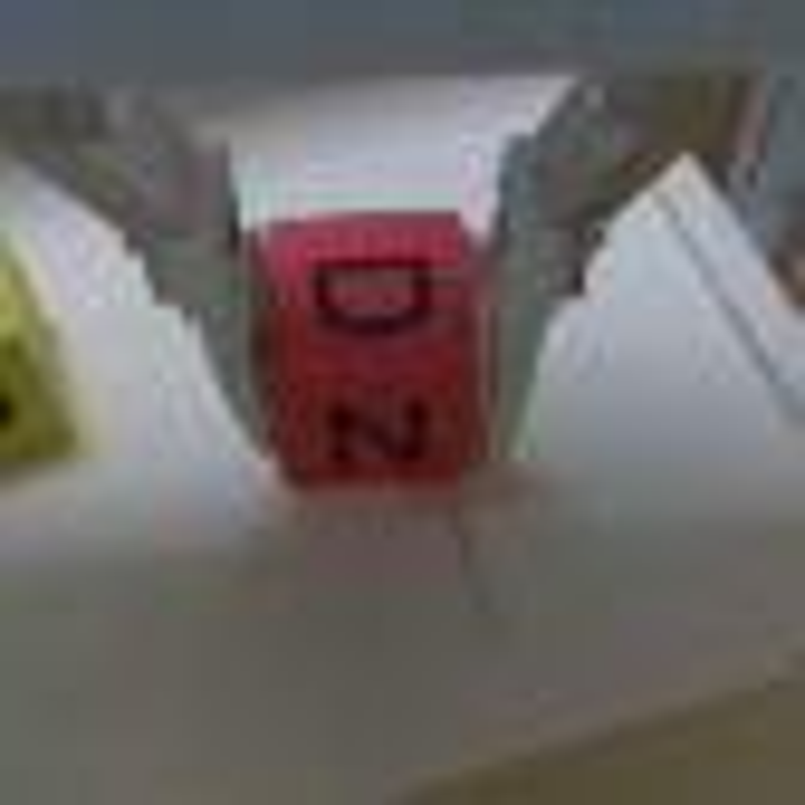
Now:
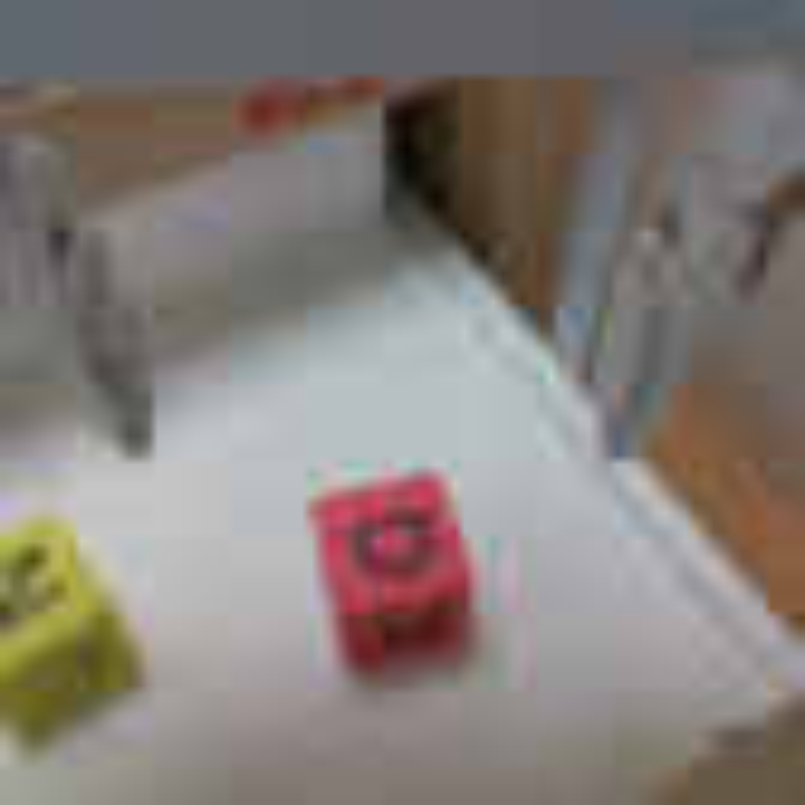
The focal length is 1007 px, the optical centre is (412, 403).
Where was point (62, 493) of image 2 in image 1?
[45, 227]
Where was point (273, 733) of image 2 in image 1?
[209, 545]
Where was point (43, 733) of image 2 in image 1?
out of view
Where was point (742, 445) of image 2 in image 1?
out of view
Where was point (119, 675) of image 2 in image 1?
[46, 439]
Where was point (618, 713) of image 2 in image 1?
[674, 620]
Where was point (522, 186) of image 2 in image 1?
out of view
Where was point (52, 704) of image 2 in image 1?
out of view
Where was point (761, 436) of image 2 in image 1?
out of view
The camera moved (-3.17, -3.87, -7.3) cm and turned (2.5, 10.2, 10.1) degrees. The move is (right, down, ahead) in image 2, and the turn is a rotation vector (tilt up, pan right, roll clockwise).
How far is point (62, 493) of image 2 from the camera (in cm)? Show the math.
Same point in image 1: (45, 227)
Lens distortion: small
Without the rotation = (45, 227) rotated by (-2.5, -10.2, -10.1) degrees = (-195, 347)
Parallax in x = -195 - 62 = -257 px
Pixels from centre = -195 - 412 = -607 px
Depth = (focal length * move right - pixels from centre * move ahead) / parallax = (1007 * (-3.17) - (-607) * (-7.3)) / (-257) = (-3192.19 - 4431.1) / (-257) = -7623.29 / (-257) = 29.7 cm
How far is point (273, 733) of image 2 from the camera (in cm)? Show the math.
Same point in image 1: (209, 545)
Lens distortion: small
Without the rotation = (209, 545) rotated by (-2.5, -10.2, -10.1) degrees = (46, 651)
Parallax in x = 46 - 273 = -227 px
Pixels from centre = 46 - 412 = -366 px
Depth = (focal length * move right - pixels from centre * move ahead) / parallax = (1007 * (-3.17) - (-366) * (-7.3)) / (-227) = (-3192.19 - 2671.8) / (-227) = -5863.99 / (-227) = 25.8 cm
